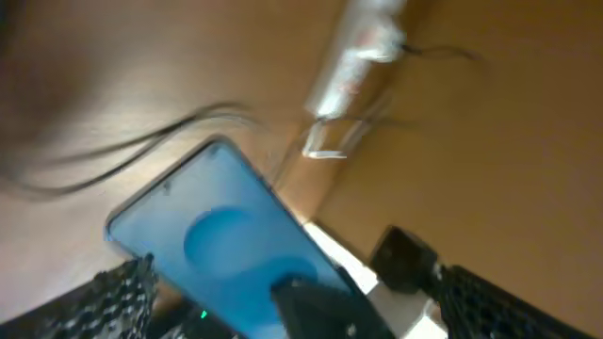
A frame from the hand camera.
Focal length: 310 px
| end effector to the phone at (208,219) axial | 6.0 cm |
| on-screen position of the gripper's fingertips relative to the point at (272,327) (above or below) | above |
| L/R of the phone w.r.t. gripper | left |
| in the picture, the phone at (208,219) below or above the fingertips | above |
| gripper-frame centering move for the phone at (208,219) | left by 4.8 cm, down by 2.1 cm |
